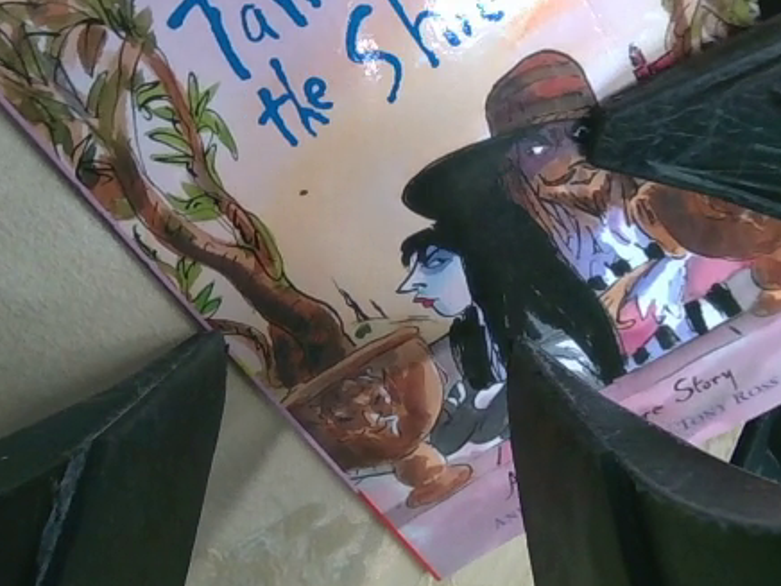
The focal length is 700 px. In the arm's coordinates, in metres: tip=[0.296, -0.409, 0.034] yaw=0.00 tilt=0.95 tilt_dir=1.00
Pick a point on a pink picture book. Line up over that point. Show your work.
Pink picture book: pixel (305, 36)
Going straight down, the gripper lands at: (346, 347)
Gap right in the image: about -0.019 m
Gap up in the image: about 0.062 m
Image right, in the arm's axes = (cos(yaw), sin(yaw)) = (cos(0.00), sin(0.00)) = (1.000, 0.000)
Image up, in the arm's axes = (-sin(yaw), cos(yaw)) = (0.000, 1.000)
Move = gap right * image right + gap up * image up = -0.019 * (1.000, 0.000) + 0.062 * (0.000, 1.000) = (-0.019, 0.062) m
New position = tip + move = (0.296, -0.409) + (-0.019, 0.062) = (0.277, -0.347) m
Length of the move = sqrt((-0.019)^2 + 0.062^2) = 0.065 m
Lined up before the move (within 0.02 m)? 0.065 >= 0.02, so no
